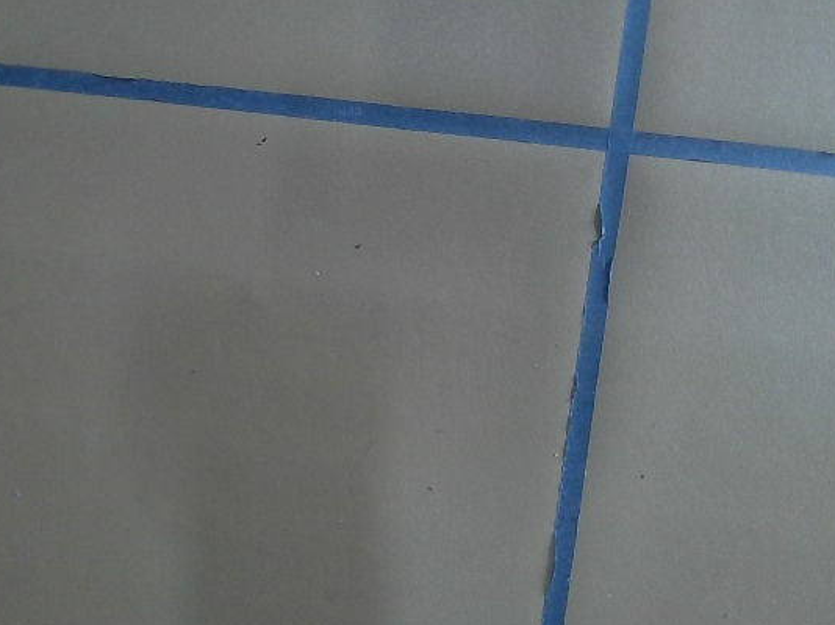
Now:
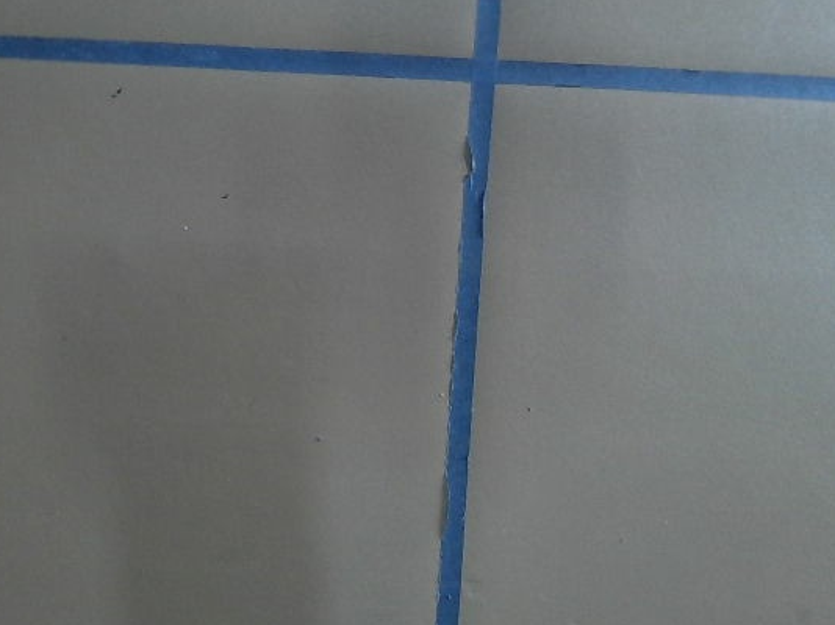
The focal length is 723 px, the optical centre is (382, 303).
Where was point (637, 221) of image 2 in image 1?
[763, 297]
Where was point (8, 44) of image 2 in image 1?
[163, 89]
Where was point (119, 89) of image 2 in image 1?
[264, 138]
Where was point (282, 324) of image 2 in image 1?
[403, 373]
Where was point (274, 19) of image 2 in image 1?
[418, 80]
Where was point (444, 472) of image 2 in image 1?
[553, 532]
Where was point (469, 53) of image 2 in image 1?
[606, 123]
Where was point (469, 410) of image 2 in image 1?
[582, 472]
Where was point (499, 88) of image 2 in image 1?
[633, 158]
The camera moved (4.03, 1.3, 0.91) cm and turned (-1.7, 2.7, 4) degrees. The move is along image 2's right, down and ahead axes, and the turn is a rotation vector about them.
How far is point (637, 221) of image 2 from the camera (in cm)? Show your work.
In image 1: (763, 297)
Lens distortion: small
With the camera's turn undone = (763, 297) rotated by (1.7, -2.7, -4) degrees = (719, 251)
Parallax in x = 719 - 637 = 82 px
Pixels from centre = 719 - 382 = 337 px
Depth = (focal length * move right - pixels from centre * move ahead) / parallax = (723 * 4.03 - 337 * 0.91) / 82 = (2913.69 - 306.67) / 82 = 2607.02 / 82 = 31.8 cm
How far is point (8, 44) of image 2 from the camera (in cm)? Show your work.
In image 1: (163, 89)
Lens distortion: small
With the camera's turn undone = (163, 89) rotated by (1.7, -2.7, -4) degrees = (107, 79)
Parallax in x = 107 - 8 = 99 px
Pixels from centre = 107 - 382 = -275 px
Depth = (focal length * move right - pixels from centre * move ahead) / parallax = (723 * 4.03 - (-275) * 0.91) / 99 = (2913.69 - (-250.25)) / 99 = 3163.94 / 99 = 32.0 cm
